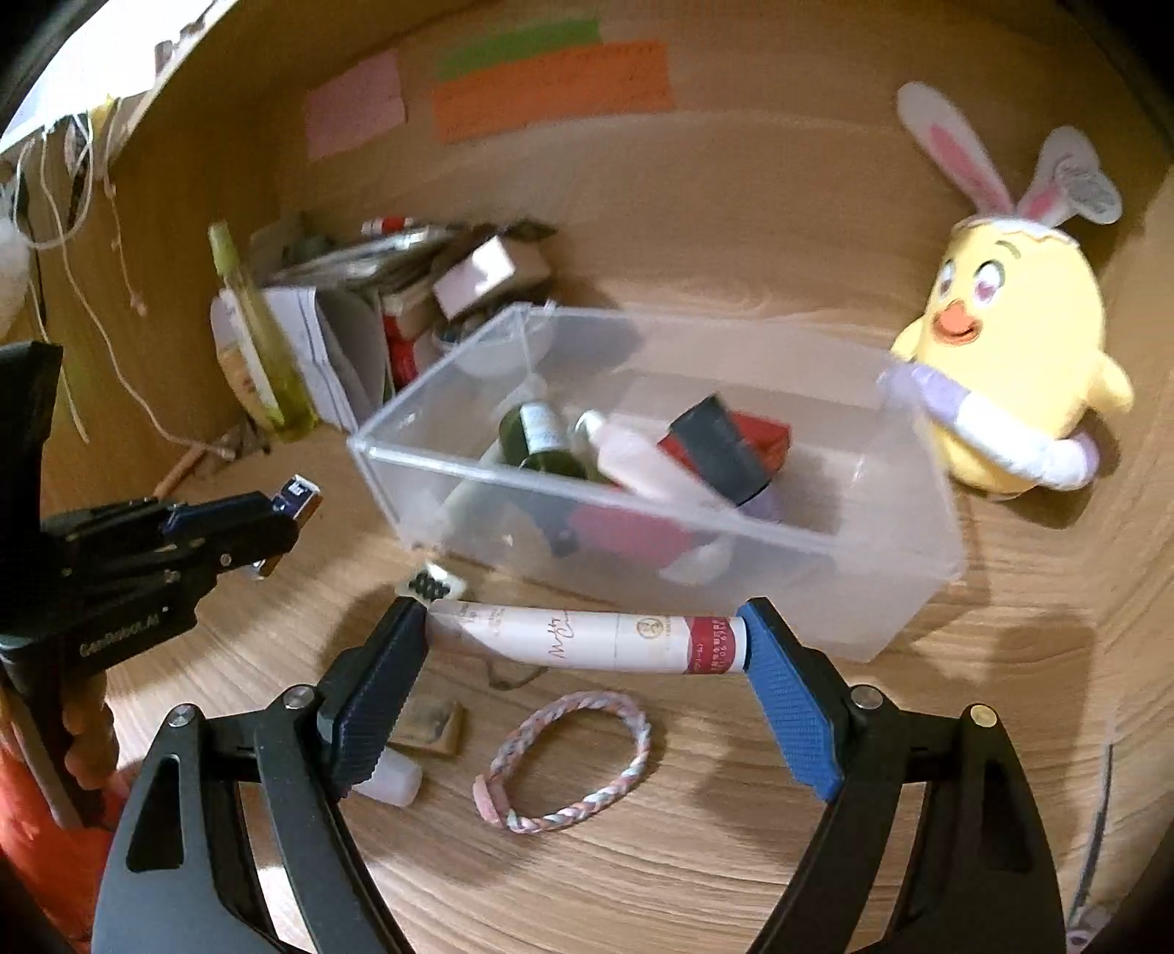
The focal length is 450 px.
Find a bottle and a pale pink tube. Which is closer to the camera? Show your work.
Bottle: at (271, 359), depth ≈ 32.3 cm
Pale pink tube: at (540, 637), depth ≈ 10.5 cm
Compare the depths: 10.5 < 32.3
Answer: pale pink tube
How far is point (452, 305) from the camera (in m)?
0.34
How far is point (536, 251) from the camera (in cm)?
35.3
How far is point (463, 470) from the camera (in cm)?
17.5
